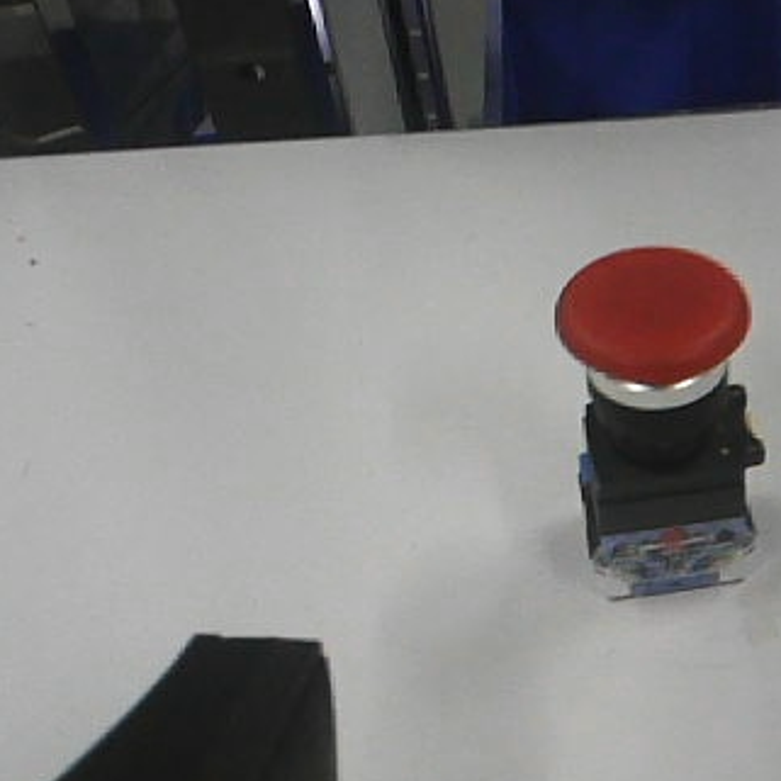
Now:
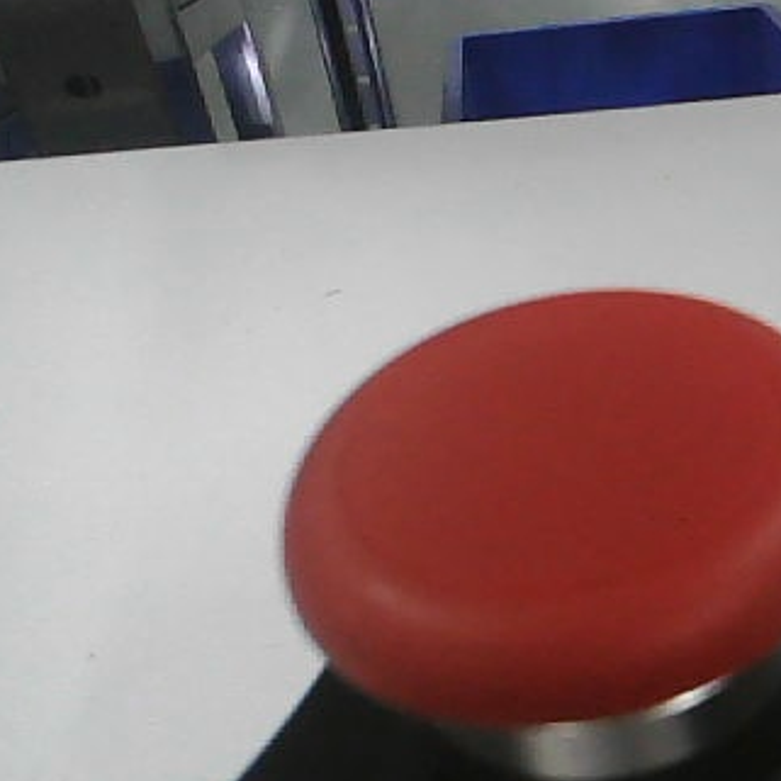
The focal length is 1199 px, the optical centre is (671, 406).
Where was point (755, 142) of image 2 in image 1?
[734, 144]
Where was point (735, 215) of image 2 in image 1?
[718, 194]
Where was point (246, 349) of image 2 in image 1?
[426, 269]
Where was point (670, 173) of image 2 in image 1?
[678, 165]
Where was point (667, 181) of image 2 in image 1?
[676, 170]
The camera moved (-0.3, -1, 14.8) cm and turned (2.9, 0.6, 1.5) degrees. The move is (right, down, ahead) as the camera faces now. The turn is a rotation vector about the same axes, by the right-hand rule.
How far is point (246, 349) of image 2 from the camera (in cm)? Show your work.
Match in image 1: (426, 269)
Lens distortion: small
Without the rotation = (426, 269) rotated by (-2.9, -0.6, -1.5) degrees = (411, 337)
Shift in x = 411 - 246 = 165 px
Pixels from centre = 411 - 671 = -260 px
Depth = (focal length * move right - pixels from centre * move ahead) / shift = (1199 * (-0.3) - (-260) * 14.8) / 165 = (-359.7 - (-3848)) / 165 = 3488.3 / 165 = 21.1 cm
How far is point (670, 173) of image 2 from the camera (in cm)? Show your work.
Match in image 1: (678, 165)
Lens distortion: small
Without the rotation = (678, 165) rotated by (-2.9, -0.6, -1.5) degrees = (660, 228)
Shift in y = 228 - 173 = 55 px
Pixels from centre = 228 - 406 = -178 px
Depth = (focal length * move down - pixels from centre * move ahead) / shift = (1199 * (-1) - (-178) * 14.8) / 55 = (-1199 - (-2634.4)) / 55 = 1435.4 / 55 = 26.1 cm
